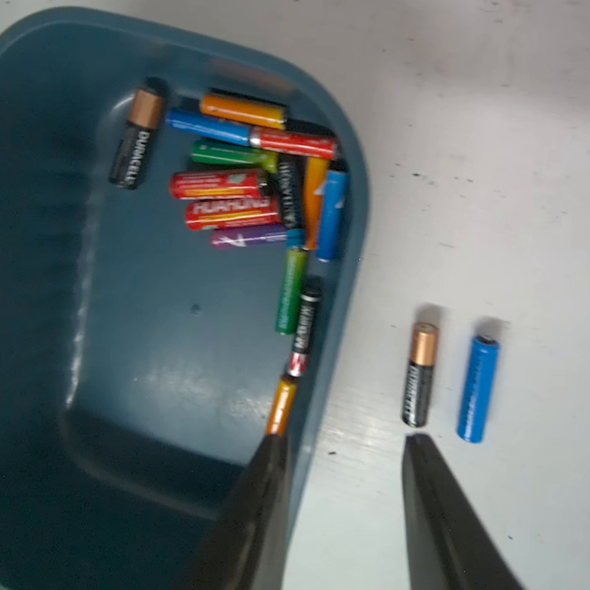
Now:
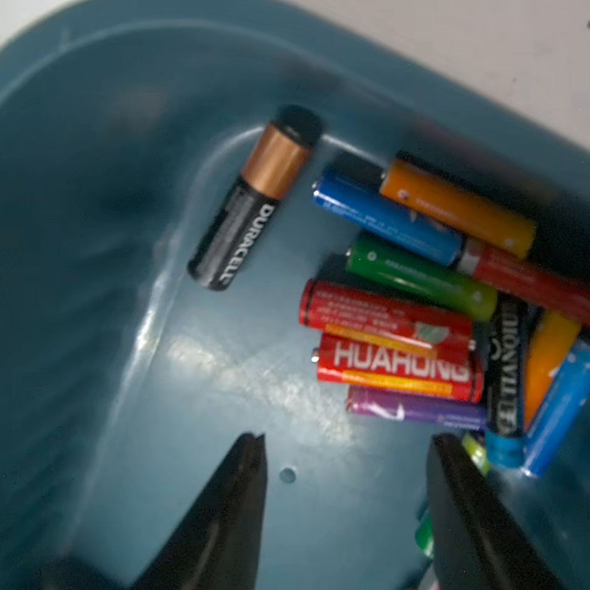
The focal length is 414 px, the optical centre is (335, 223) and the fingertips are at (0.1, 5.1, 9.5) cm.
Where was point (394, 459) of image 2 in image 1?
[247, 275]
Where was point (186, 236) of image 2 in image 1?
[106, 164]
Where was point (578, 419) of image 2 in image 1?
[343, 219]
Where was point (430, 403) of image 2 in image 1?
[255, 228]
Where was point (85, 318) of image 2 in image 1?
[56, 215]
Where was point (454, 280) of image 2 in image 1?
[250, 151]
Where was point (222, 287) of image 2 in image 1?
[131, 187]
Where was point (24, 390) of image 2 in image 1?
[19, 249]
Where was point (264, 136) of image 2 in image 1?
[136, 94]
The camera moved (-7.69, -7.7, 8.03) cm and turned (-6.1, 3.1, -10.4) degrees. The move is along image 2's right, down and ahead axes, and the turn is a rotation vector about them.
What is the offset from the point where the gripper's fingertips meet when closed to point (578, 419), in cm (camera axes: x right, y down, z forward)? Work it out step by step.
Same point in image 1: (343, 219)
Lens distortion: small
Without the rotation = (343, 219) rotated by (6.1, -3.1, 10.4) degrees = (325, 174)
Parallax in x = 325 - 578 = -253 px
Pixels from centre = 325 - 335 = -10 px
Depth = (focal length * move right - pixels from centre * move ahead) / parallax = (414 * (-7.69) - (-10) * 8.03) / (-253) = (-3183.66 - (-80.3)) / (-253) = -3103.36 / (-253) = 12.3 cm
Right of the camera ~ 7.2 cm
Down from the camera ~ 5.4 cm
Offset = (right, down, depth) - fingertips = (7.2, 5.4, 12.3) - (0.1, 5.1, 9.5) = (7.1, 0.3, 2.8) cm
Between the fingers? no
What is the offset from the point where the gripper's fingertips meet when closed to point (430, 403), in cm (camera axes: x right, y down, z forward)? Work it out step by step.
Same point in image 1: (255, 228)
Lens distortion: small
Without the rotation = (255, 228) rotated by (6.1, -3.1, 10.4) degrees = (235, 167)
Parallax in y = 167 - 403 = -236 px
Pixels from centre = 167 - 223 = -56 px
Depth = (focal length * move down - pixels from centre * move ahead) / parallax = (414 * (-7.7) - (-56) * 8.03) / (-236) = (-3187.8 - (-449.68)) / (-236) = -2738.12 / (-236) = 11.6 cm
Right of the camera ~ 2.7 cm
Down from the camera ~ 4.7 cm
Offset = (right, down, depth) - fingertips = (2.7, 4.7, 11.6) - (0.1, 5.1, 9.5) = (2.6, -0.4, 2.1) cm
Between the fingers? no
